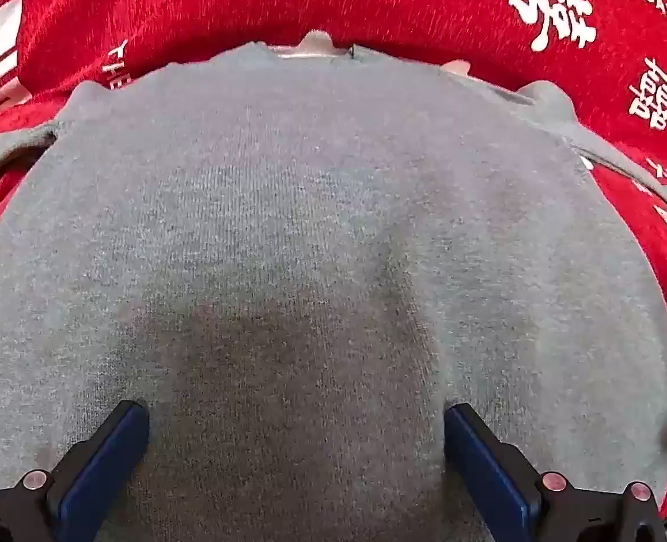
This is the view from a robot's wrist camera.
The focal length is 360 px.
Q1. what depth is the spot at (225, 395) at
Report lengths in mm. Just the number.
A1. 101

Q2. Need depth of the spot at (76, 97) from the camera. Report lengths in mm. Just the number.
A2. 248

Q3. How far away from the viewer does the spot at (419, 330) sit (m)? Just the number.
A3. 0.121

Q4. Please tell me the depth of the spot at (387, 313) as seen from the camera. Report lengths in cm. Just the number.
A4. 12.4

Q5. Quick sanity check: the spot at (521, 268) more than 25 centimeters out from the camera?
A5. nope

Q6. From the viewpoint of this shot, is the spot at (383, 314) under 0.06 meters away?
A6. nope

